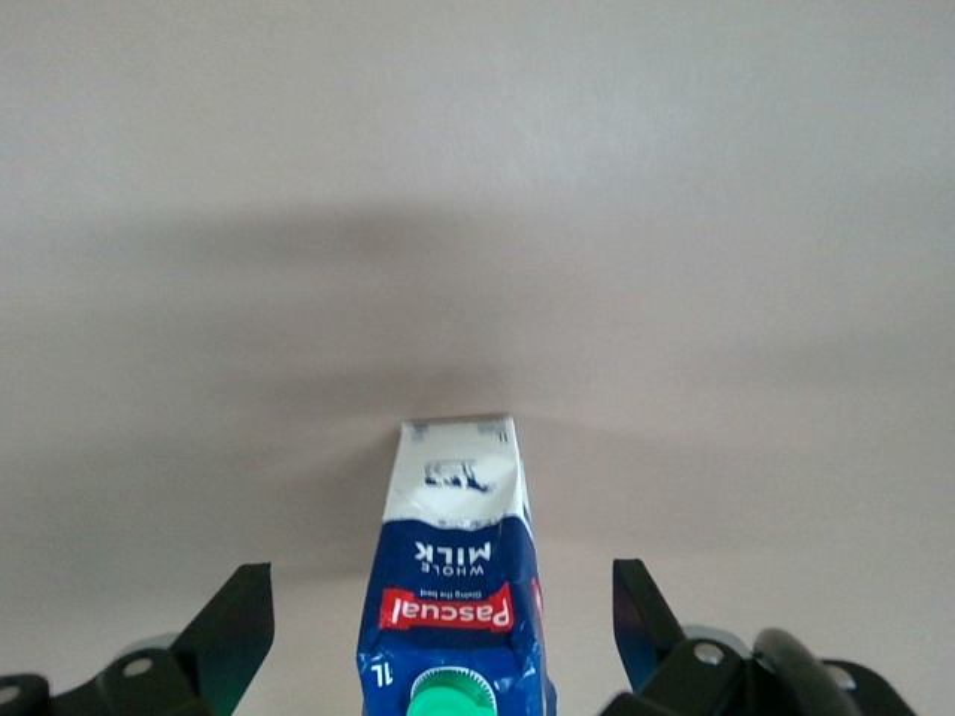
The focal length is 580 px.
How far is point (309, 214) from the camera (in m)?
0.343
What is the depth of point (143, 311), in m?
0.356
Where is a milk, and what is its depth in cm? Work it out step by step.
Location: (455, 567)
Opposite edges: (372, 565), (536, 565)
Size in the image = 536 - 372 = 164 px
Actual size ≈ 7.5 cm
Distance = focal length · actual size / size in the image = 580 · 7.5 / 164 = 26.5 cm
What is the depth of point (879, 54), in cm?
32.8
